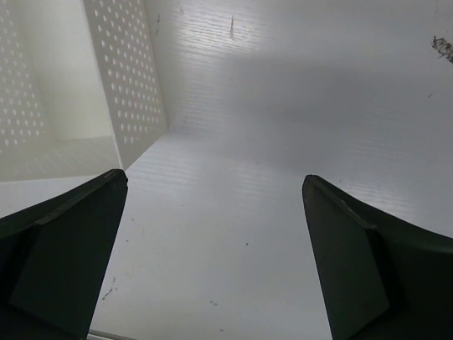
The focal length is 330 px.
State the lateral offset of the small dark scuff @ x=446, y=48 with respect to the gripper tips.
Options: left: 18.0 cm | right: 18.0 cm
right: 18.0 cm

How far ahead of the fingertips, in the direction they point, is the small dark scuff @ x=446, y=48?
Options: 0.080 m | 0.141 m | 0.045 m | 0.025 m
0.141 m

